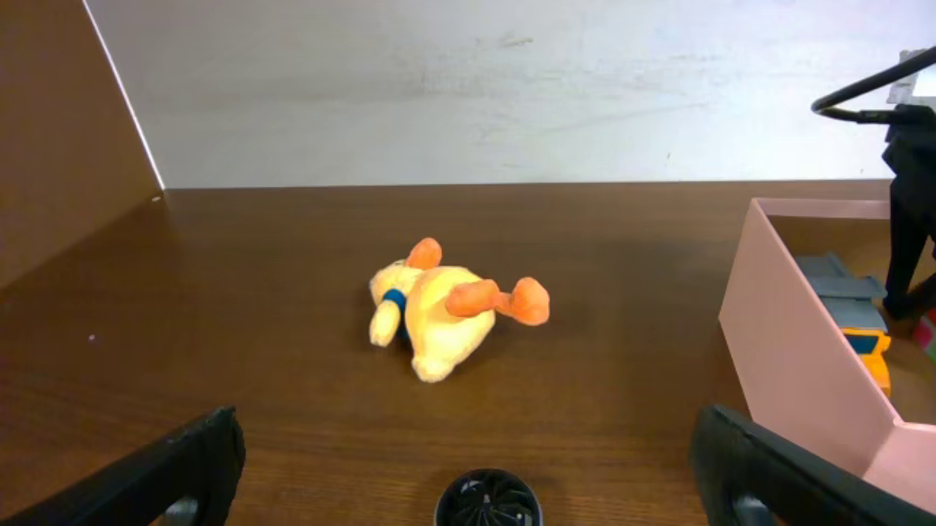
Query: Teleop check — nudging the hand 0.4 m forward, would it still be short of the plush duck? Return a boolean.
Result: false
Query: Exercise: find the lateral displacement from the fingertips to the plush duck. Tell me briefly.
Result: For the plush duck: 0.02 m to the left.
